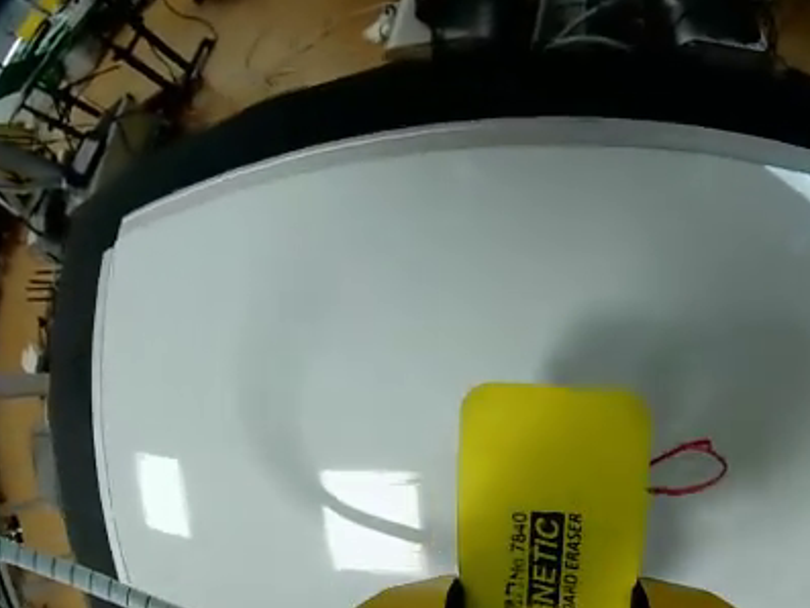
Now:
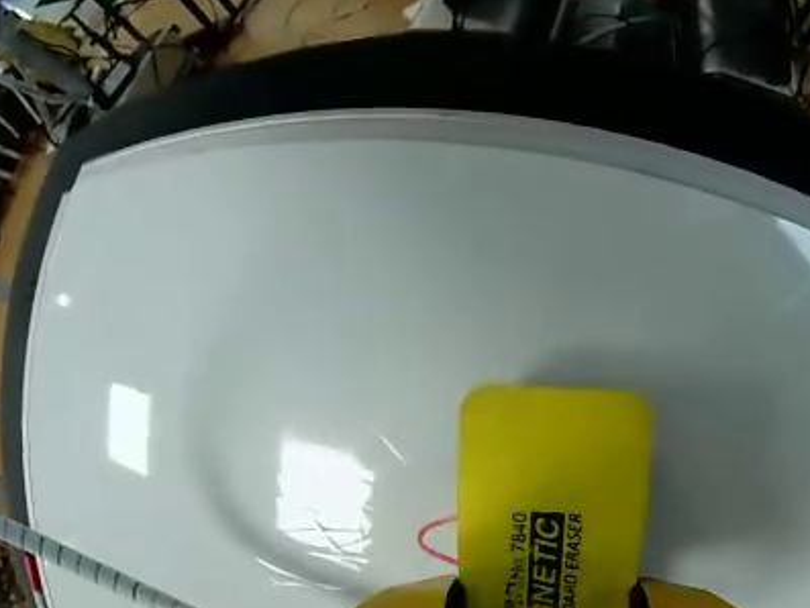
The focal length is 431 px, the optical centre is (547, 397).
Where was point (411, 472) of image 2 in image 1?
hidden
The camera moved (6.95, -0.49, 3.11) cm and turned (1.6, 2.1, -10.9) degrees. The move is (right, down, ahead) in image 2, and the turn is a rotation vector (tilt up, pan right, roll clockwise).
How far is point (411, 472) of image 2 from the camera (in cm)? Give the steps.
In image 1: hidden, so can't triangulate
Depth by eye ≈ 14.1 cm
